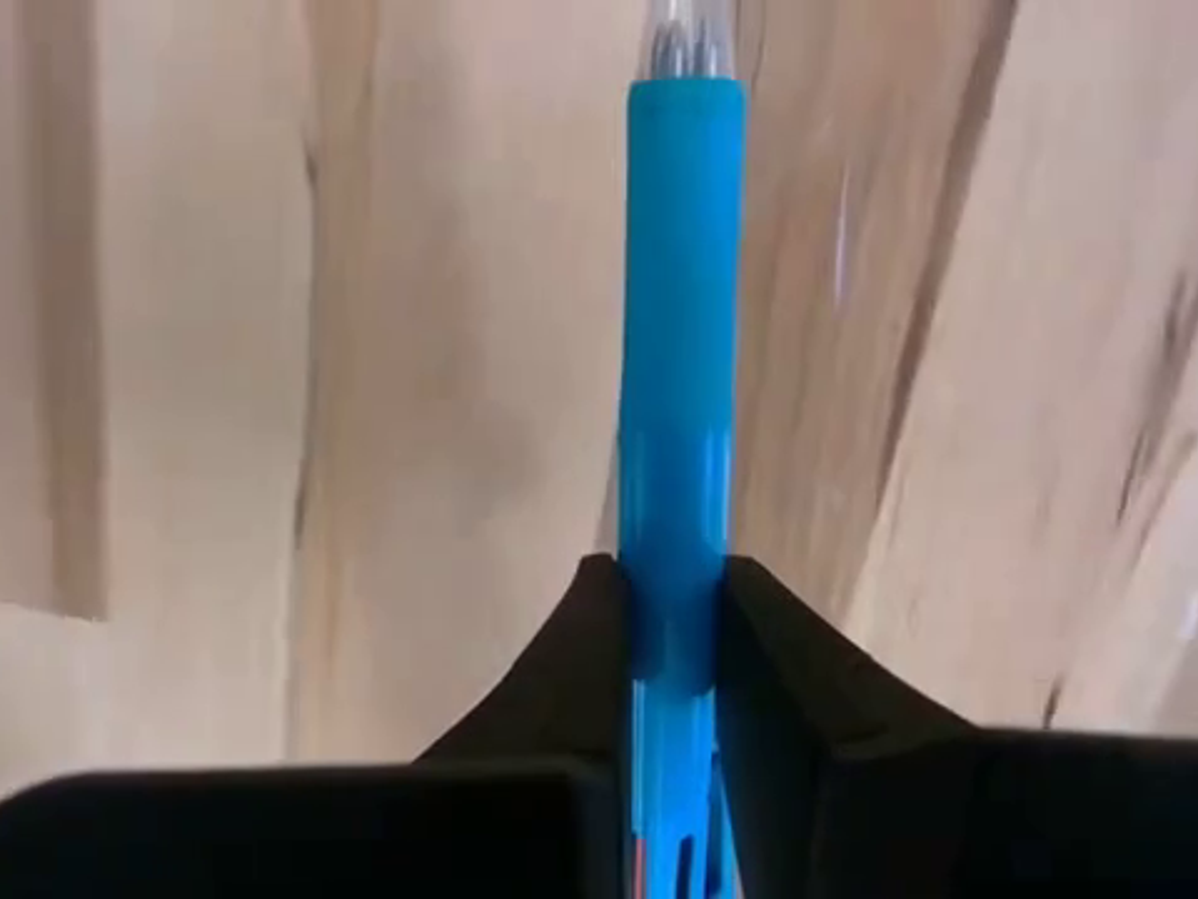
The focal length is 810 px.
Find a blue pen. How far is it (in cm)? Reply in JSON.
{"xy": [685, 101], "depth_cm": 8.3}
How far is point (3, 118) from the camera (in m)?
0.125
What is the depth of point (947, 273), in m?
0.119
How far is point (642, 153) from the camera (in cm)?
8.6
